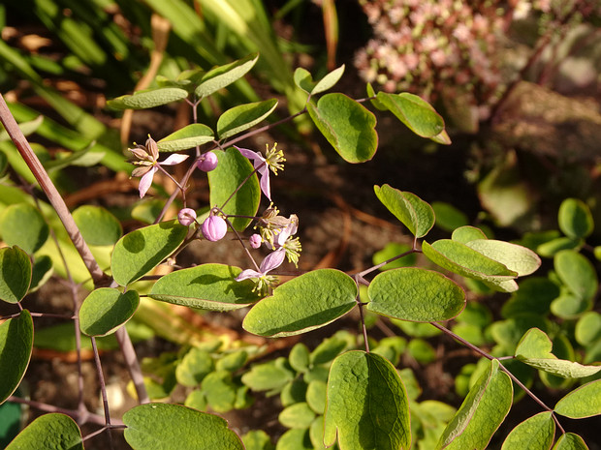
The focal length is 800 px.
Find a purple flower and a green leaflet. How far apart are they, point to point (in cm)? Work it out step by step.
Purple flower: pixel (150, 164), depth ≈ 19.1 cm
Green leaflet: pixel (302, 304), depth ≈ 18.4 cm
Offset across the image ≈ 4.9 cm
Depth offset = 19.1 - 18.4 = 0.7 cm
Distance = sqrt(offset across the image^2 + depth offset^2) = sqrt(4.9^2 + 0.7^2) = 4.9 cm
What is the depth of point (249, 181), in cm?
20.8
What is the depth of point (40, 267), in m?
0.245
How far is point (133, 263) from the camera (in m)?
0.195
